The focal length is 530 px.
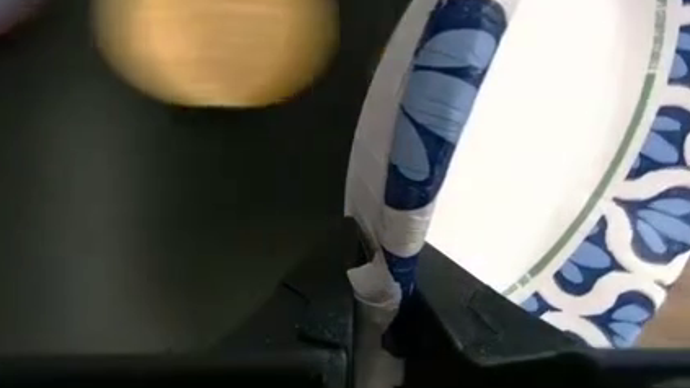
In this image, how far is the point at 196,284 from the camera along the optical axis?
37.3cm

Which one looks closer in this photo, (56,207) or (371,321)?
(371,321)

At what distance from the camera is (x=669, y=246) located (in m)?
0.171

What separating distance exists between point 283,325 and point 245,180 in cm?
32.6

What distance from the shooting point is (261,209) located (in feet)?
1.271

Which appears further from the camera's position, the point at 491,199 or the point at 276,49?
the point at 276,49

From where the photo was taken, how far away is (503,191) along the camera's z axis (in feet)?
0.513

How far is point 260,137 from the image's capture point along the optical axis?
0.387 m

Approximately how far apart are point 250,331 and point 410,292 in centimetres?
2.4

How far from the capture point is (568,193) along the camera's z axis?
17.3 centimetres

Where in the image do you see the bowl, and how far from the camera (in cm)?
[573, 110], 16.4 cm

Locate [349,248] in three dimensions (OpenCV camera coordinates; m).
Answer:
(0.001, 0.009, 0.089)

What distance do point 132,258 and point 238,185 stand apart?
88 millimetres

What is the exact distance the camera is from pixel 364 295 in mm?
78

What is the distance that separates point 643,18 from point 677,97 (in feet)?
0.094

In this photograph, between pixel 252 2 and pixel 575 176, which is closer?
pixel 575 176

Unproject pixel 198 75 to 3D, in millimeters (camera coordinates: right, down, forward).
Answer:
(-92, -74, 323)

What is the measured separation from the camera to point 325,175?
40.2 centimetres
